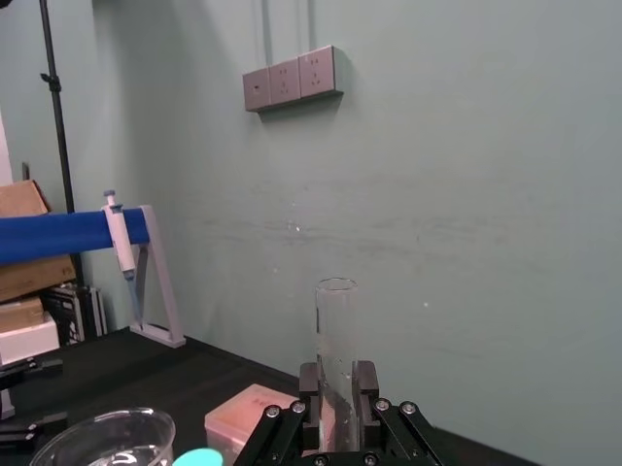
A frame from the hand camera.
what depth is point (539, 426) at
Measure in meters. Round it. 0.66 m
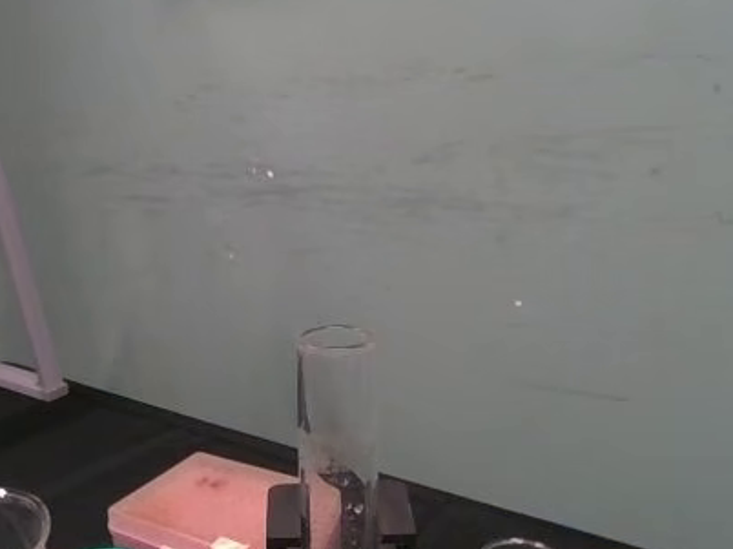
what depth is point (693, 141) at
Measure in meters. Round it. 0.65 m
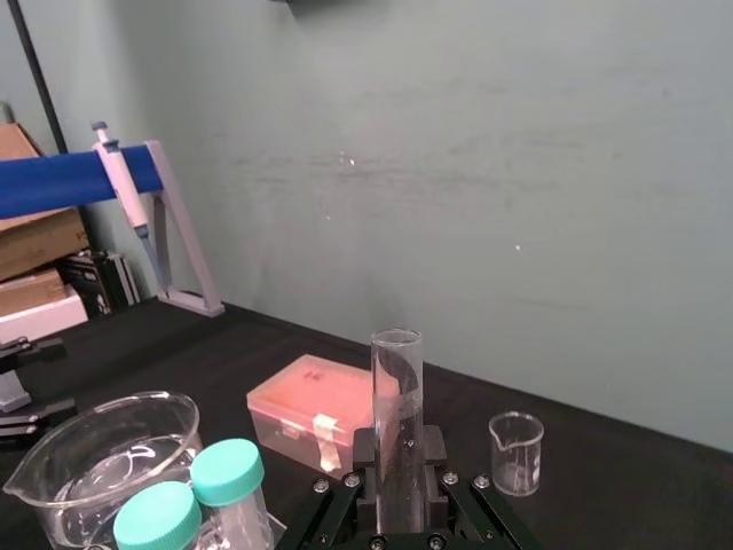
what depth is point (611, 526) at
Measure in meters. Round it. 0.31 m
